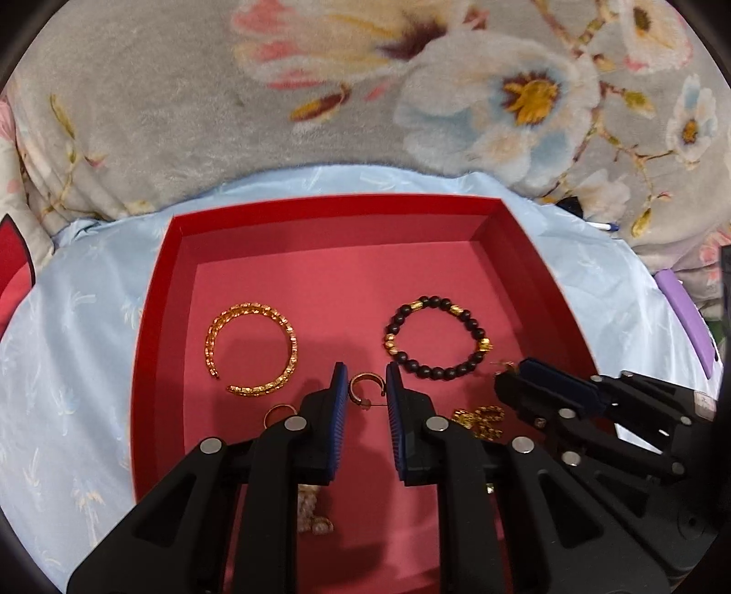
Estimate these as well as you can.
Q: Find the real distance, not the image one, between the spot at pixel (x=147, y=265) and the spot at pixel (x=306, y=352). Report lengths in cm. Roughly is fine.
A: 17 centimeters
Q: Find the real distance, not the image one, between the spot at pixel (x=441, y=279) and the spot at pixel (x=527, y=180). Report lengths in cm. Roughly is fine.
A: 21 centimeters
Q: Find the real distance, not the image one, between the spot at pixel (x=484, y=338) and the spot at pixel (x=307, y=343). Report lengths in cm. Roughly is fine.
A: 11 centimeters
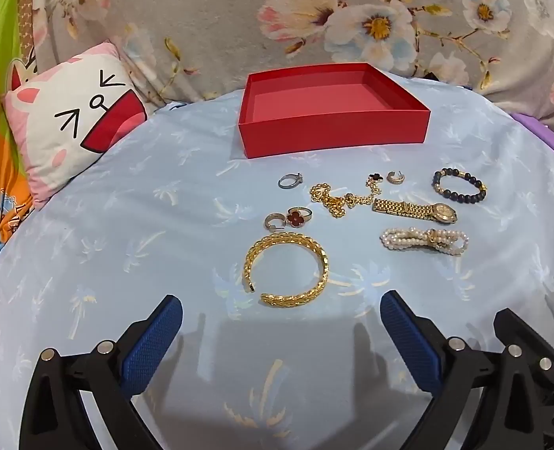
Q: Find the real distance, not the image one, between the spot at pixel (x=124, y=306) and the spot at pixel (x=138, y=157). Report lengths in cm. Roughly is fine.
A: 31 centimeters
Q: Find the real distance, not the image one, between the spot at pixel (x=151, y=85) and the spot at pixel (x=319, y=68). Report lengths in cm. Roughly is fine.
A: 45 centimeters
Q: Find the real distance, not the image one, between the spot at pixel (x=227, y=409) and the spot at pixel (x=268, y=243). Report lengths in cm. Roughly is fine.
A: 12 centimeters
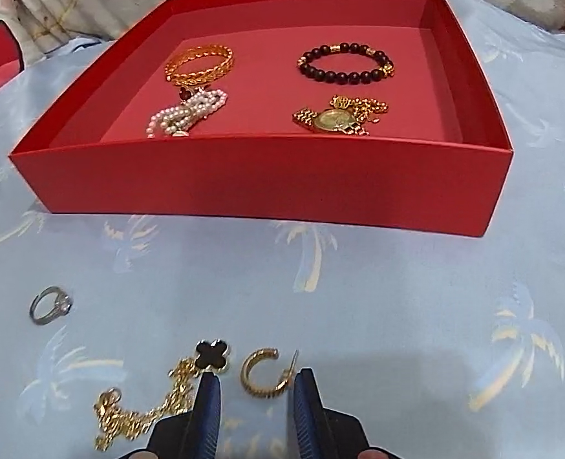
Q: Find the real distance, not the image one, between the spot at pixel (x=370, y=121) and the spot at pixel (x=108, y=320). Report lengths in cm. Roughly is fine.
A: 18 centimeters
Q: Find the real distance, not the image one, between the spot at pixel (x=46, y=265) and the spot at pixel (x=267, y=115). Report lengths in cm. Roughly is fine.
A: 16 centimeters
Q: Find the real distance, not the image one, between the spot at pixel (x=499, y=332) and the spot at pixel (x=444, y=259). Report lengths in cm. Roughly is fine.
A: 4 centimeters
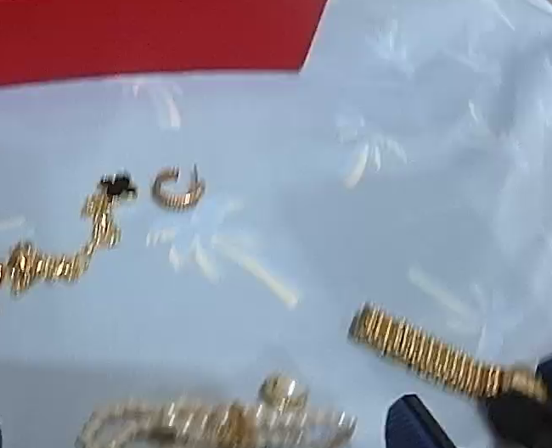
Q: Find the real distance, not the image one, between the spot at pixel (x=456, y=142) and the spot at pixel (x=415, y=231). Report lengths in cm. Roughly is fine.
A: 8 centimeters
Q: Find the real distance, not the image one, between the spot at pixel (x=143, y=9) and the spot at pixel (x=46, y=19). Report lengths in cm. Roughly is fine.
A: 4 centimeters
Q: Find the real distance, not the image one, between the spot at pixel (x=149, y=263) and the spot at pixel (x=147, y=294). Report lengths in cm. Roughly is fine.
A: 1 centimeter
